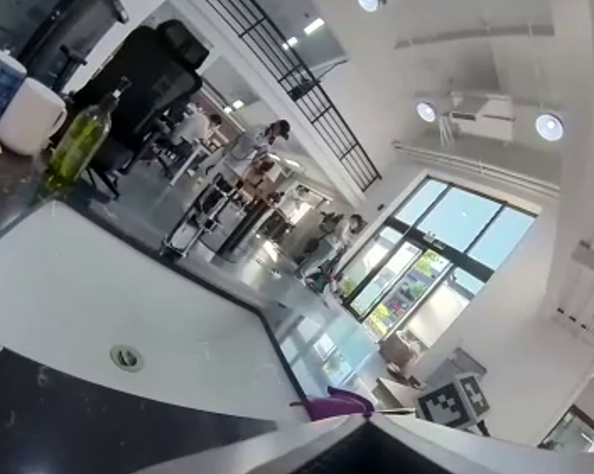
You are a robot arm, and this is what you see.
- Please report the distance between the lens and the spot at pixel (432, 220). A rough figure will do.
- 4.9 metres
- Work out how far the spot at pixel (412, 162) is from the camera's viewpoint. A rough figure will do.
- 6.0 metres
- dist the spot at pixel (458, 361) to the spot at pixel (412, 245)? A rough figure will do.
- 2.6 metres
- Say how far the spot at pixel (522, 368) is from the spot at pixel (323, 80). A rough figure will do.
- 6.5 metres
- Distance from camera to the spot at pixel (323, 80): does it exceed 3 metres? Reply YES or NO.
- YES
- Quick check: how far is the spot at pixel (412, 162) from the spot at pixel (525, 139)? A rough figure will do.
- 2.8 metres
